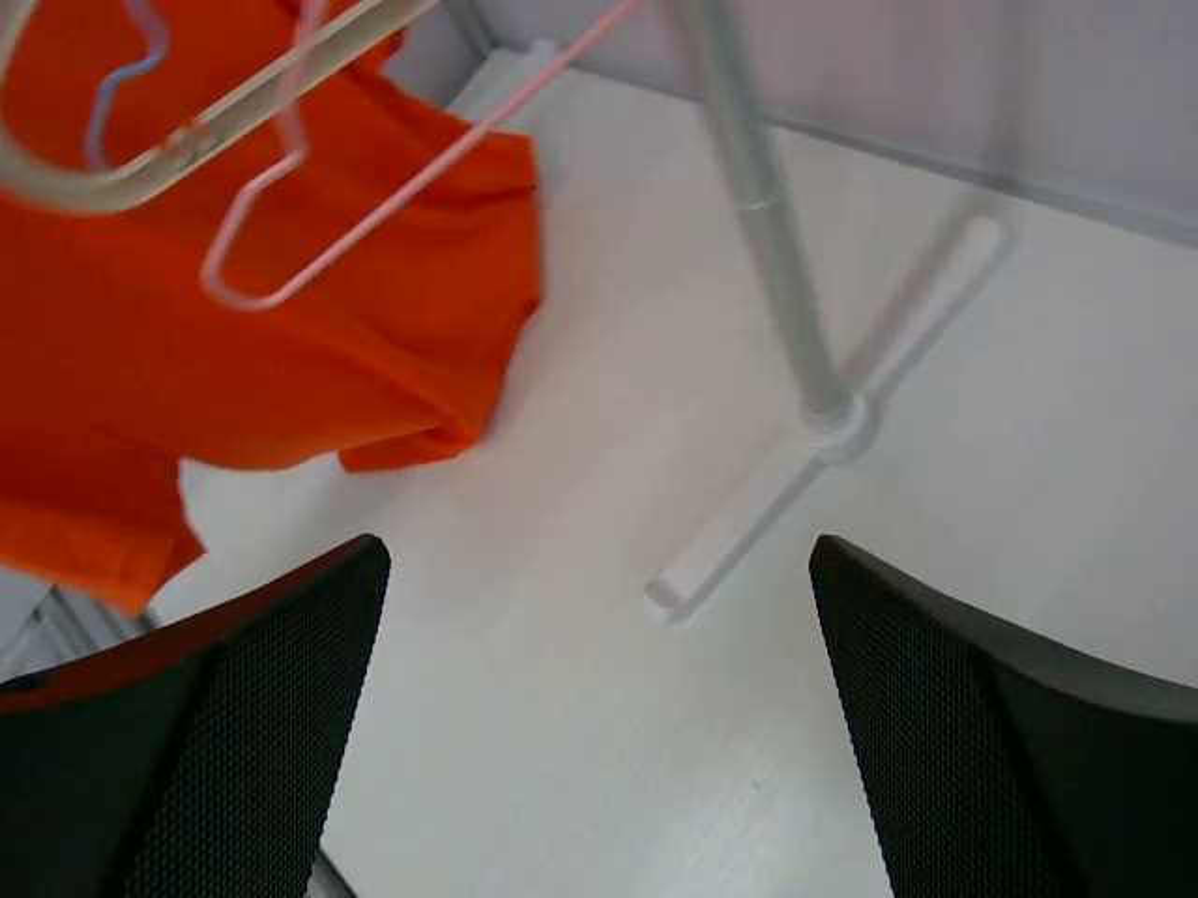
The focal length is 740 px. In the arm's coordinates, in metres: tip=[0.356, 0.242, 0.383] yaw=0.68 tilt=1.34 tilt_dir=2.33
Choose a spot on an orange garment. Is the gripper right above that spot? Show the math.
Orange garment: pixel (131, 375)
Where the gripper would land: (802, 710)
Error right in the picture ≈ -0.341 m
Error up in the picture ≈ 0.178 m
Picture right, in the arm's axes = (cos(yaw), sin(yaw)) = (cos(0.68), sin(0.68)) = (0.778, 0.629)
Picture up, in the arm's axes = (-sin(yaw), cos(yaw)) = (-0.629, 0.778)
Move = error right × picture right + error up × picture up = -0.341 × (0.778, 0.629) + 0.178 × (-0.629, 0.778) = (-0.377, -0.076) m
Goal = tip + move = (0.356, 0.242) + (-0.377, -0.076) = (-0.021, 0.166) m
Distance to move = √((-0.377)² + (-0.076)²) = 0.385 m
Lined up (within 0.02 m)? 0.385 ≥ 0.02, so no
